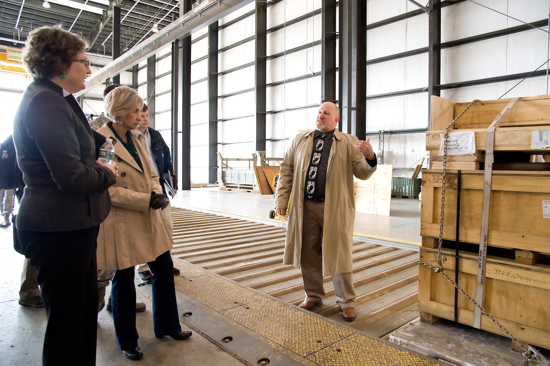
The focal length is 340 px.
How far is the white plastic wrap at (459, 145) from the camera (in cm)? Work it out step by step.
Edges: (440, 144), (475, 143)
Actual size ≈ 26.0 cm
Size in the image = √((475 − 440)² + (144 − 143)²) = 35 px
Depth = focal length × actual size / size in the image = 340 × 26.0 / 35 = 252.6 cm
